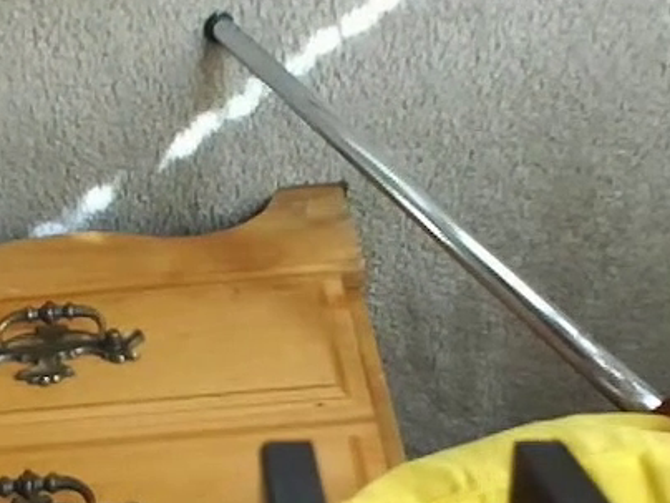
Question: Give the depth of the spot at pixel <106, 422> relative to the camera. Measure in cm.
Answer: 61.5

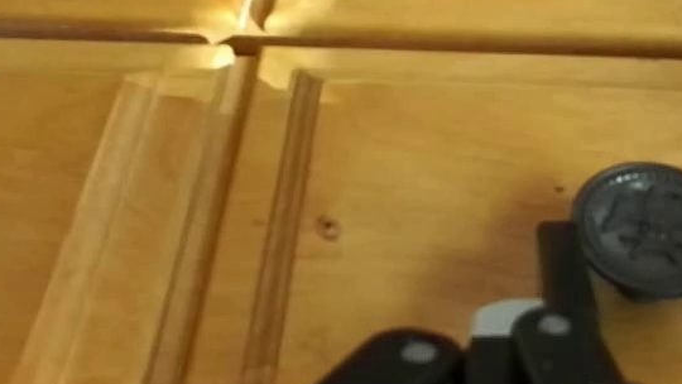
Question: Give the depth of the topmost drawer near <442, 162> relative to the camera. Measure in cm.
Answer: 20.2

